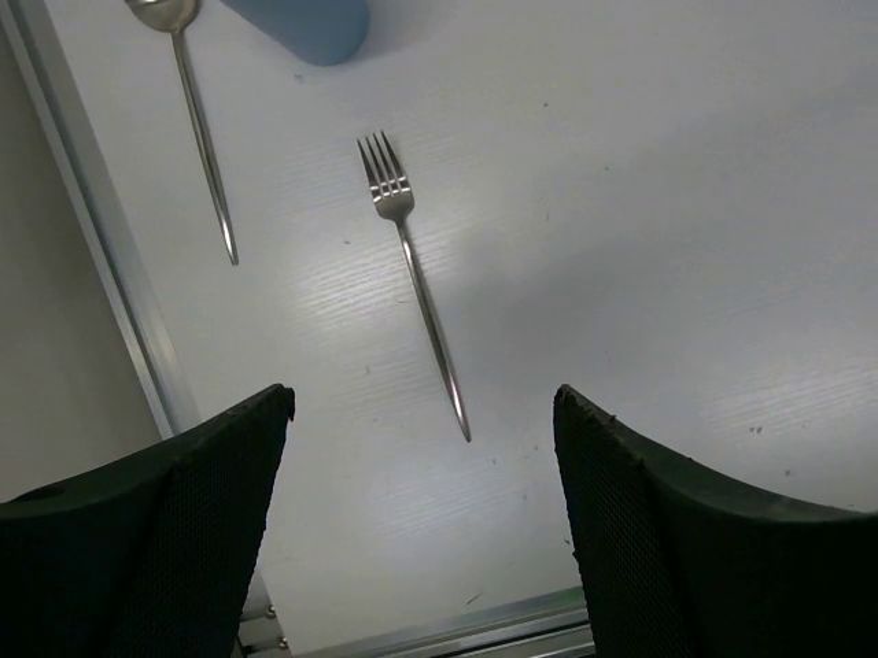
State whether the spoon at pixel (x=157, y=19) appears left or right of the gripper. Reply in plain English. Relative to the gripper, the spoon at pixel (x=157, y=19) is on the left.
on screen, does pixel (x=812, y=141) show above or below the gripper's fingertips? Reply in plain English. In the picture, pixel (x=812, y=141) is above the gripper's fingertips.
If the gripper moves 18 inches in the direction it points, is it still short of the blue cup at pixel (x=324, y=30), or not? nope
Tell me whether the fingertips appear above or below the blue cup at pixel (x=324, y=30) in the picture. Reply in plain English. In the picture, the fingertips are below the blue cup at pixel (x=324, y=30).
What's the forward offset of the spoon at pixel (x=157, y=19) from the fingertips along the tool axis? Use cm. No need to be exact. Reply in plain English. Along the gripper's pointing direction, the spoon at pixel (x=157, y=19) lies ahead of the fingertips by 31 centimetres.
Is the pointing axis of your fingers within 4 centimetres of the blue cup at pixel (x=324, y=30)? nope
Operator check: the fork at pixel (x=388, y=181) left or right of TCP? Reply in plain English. The fork at pixel (x=388, y=181) is positioned to the gripper's left.
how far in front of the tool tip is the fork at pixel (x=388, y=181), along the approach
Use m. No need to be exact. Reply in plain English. The fork at pixel (x=388, y=181) lies ahead of the gripper tips, along the gripper axis, by 0.23 metres.
